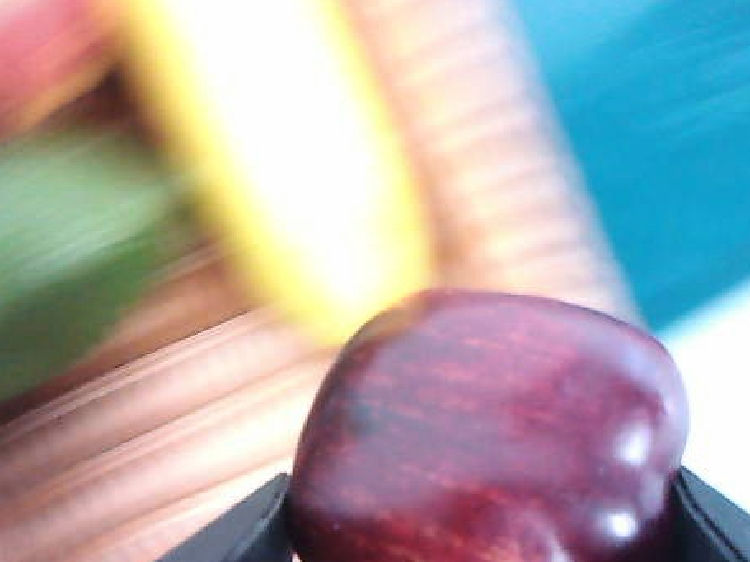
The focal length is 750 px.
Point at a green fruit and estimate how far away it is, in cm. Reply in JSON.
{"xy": [60, 215], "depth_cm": 17.0}
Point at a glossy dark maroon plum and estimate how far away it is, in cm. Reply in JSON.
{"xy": [492, 445], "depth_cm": 10.3}
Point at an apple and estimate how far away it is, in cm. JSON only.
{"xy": [30, 5], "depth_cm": 16.2}
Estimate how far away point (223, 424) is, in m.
0.225
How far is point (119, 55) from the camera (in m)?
0.189
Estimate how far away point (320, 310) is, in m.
0.199
